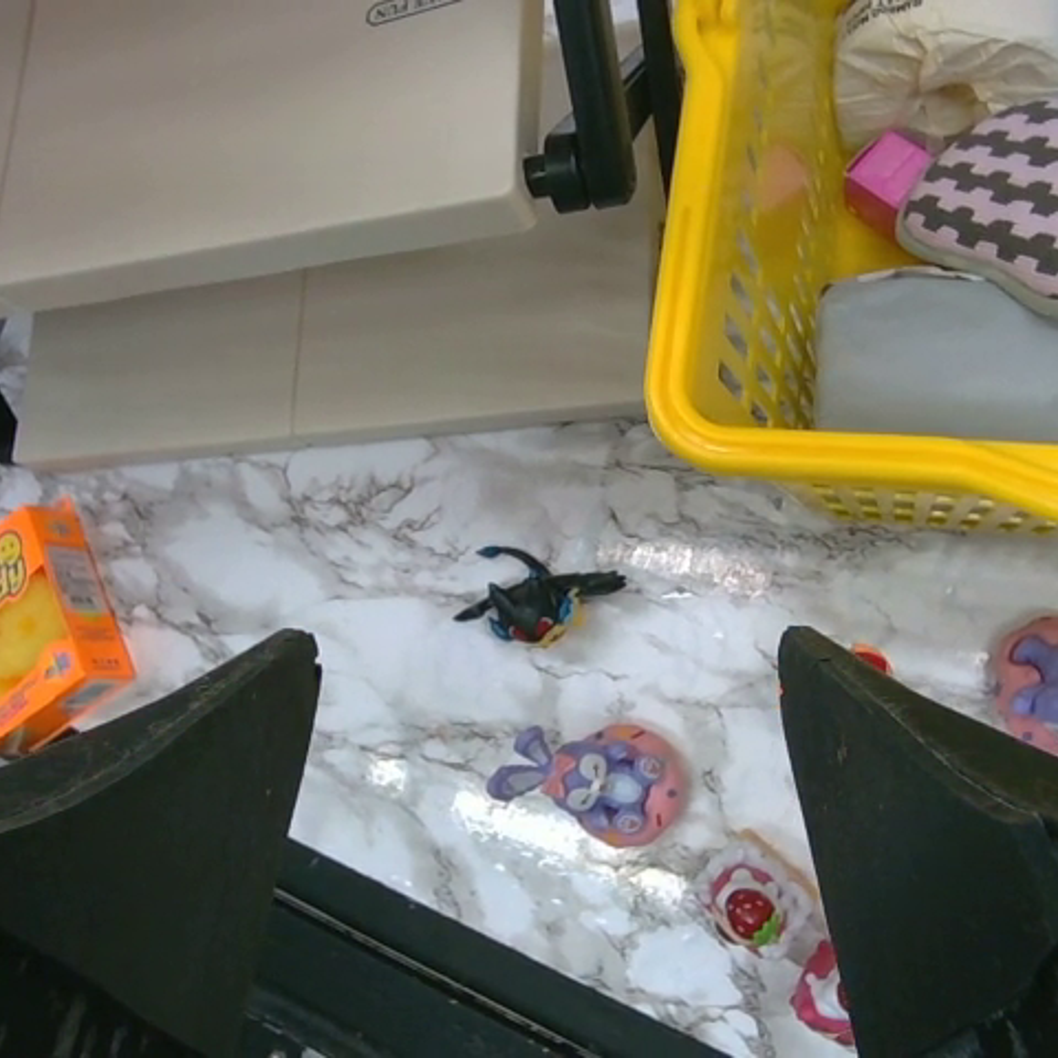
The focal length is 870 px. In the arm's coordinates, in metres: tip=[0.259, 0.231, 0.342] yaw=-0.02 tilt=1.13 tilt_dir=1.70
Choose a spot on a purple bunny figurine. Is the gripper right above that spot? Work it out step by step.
Purple bunny figurine: at (613, 781)
Where the gripper would land: (754, 709)
Gap right in the picture ~ -0.069 m
Gap up in the picture ~ -0.035 m
Picture right, in the arm's axes = (cos(yaw), sin(yaw)) = (cos(-0.02), sin(-0.02)) = (1.000, -0.020)
Picture up, in the arm's axes = (-sin(yaw), cos(yaw)) = (0.020, 1.000)
Move = gap right * picture right + gap up * picture up = -0.069 * (1.000, -0.020) + (-0.035) * (0.020, 1.000) = (-0.070, -0.034) m
Target = tip + move = (0.259, 0.231) + (-0.070, -0.034) = (0.189, 0.197) m
Length of the move = sqrt((-0.070)**2 + (-0.034)**2) = 0.078 m
Lined up (within 0.02 m)? 0.078 >= 0.02, so no
